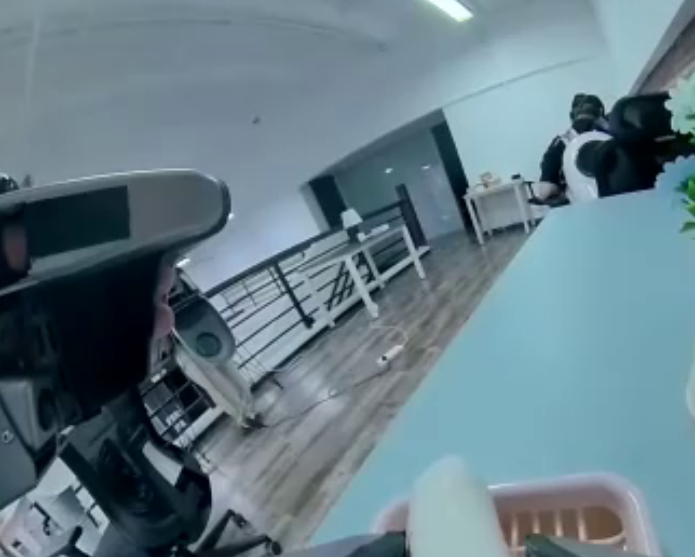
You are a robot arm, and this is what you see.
Between point x=508, y=74 and point x=497, y=394, what's closest to the camera?
Point x=497, y=394

For the log: distance between point x=508, y=74 and point x=629, y=510?
Approx. 17.6 feet

Check whether the distance from the camera to point x=441, y=221 is below 9.2 feet. Return a boolean.
False

Is point x=324, y=329 further back in the scene than point x=326, y=128? Return a boolean.
False

How far does the camera sit from point x=396, y=158?
Approx. 18.1 feet

